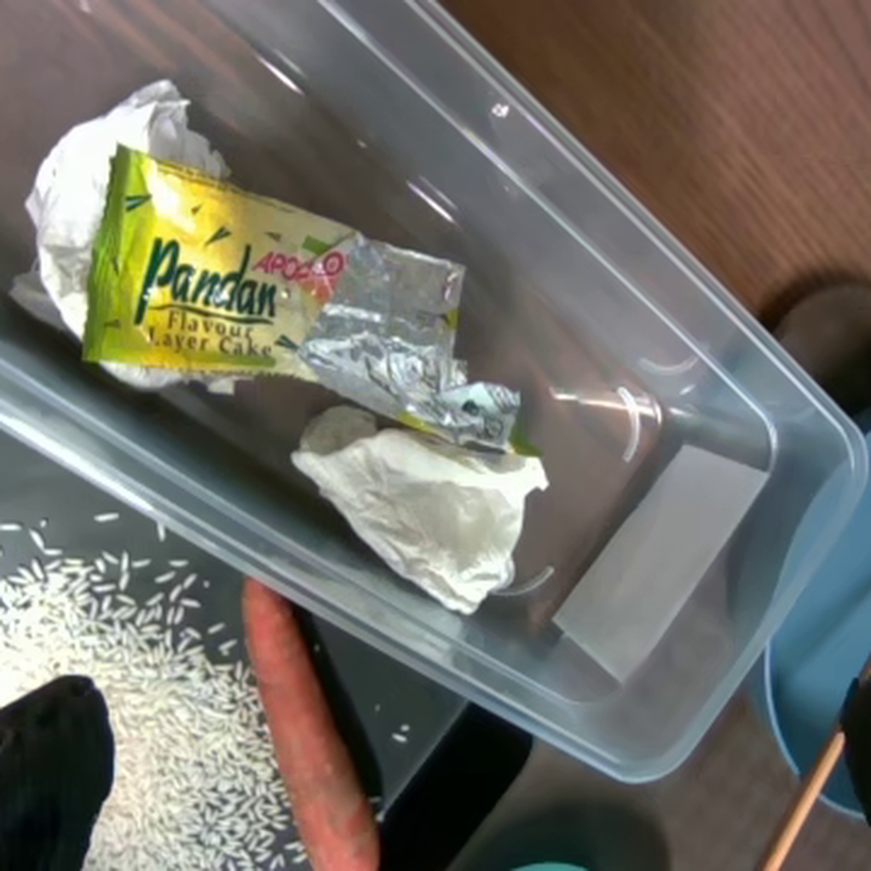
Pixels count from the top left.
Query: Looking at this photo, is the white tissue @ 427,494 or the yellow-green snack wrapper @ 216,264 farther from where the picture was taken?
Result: That would be the white tissue.
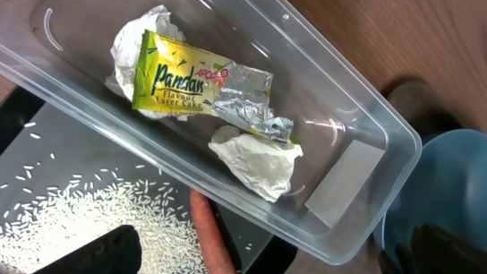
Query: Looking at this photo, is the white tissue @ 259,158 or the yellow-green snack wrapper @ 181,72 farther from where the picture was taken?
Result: That would be the white tissue.
